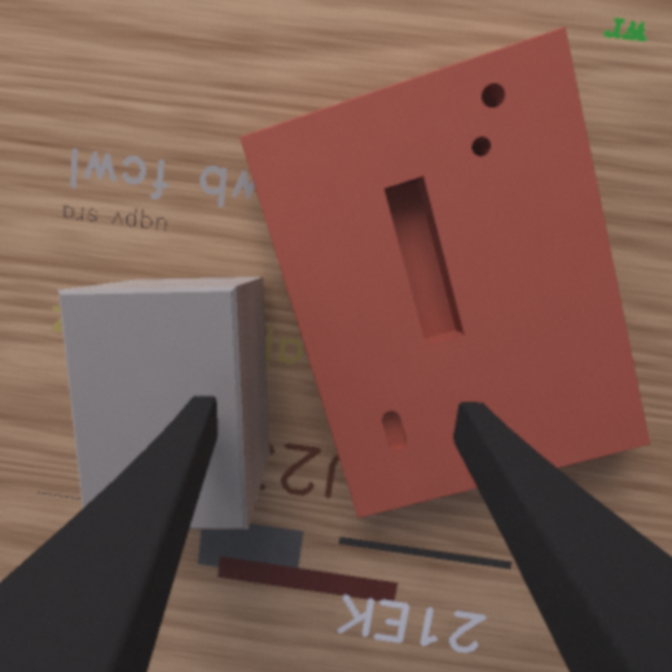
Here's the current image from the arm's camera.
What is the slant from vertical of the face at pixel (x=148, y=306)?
about 90 degrees
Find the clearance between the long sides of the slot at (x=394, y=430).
about 0.7 cm
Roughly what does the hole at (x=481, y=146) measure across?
about 0.6 cm
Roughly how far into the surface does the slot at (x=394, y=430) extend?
about 0.4 cm
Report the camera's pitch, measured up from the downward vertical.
about 10 degrees
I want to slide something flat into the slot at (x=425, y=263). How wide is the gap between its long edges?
about 1.3 cm
